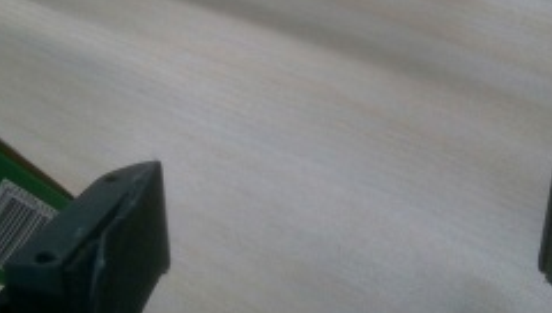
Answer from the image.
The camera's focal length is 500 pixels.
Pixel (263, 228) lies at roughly 5.8 inches from the camera.
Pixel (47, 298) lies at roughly 2.5 inches from the camera.
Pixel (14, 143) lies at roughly 6.6 inches from the camera.
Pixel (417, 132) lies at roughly 6.2 inches from the camera.
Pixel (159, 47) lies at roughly 7.2 inches from the camera.
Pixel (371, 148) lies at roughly 6.1 inches from the camera.
